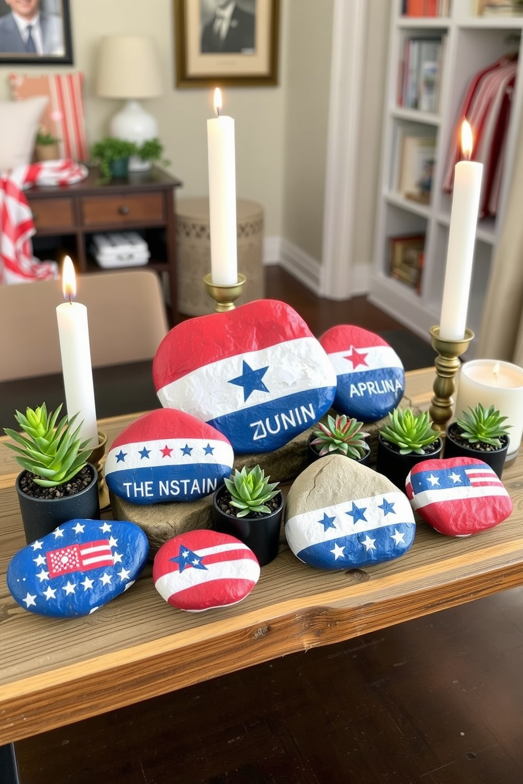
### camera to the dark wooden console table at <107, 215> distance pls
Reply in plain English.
That's 3.98 m.

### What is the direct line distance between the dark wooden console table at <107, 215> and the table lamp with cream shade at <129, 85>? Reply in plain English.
I'd say 0.47 m.

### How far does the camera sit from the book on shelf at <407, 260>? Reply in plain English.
Estimated at 4.39 m.

